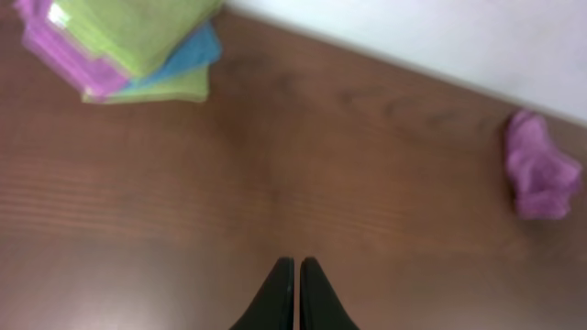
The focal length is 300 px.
[request] Estimate the distance between the camera and point x=89, y=211.
[reply] 344 millimeters.
[request] What distance separates point x=211, y=77 from point x=224, y=119?
[reply] 65 millimeters.
[request] I need to know: is point x=437, y=214 nearer the camera than point x=177, y=163 is?
[reply] No.
[request] Tell me the distance between the camera and point x=278, y=31.
[reply] 484 millimeters.
[request] What's the depth to point x=365, y=235?
[reply] 478 millimeters.
[request] How far from point x=89, y=211 is point x=437, y=214?
[reply] 538 millimeters.
[request] Point x=211, y=77 — depth?
[reply] 428 millimeters.
[request] What depth does the camera see point x=224, y=119 at?
[reply] 424 millimeters.
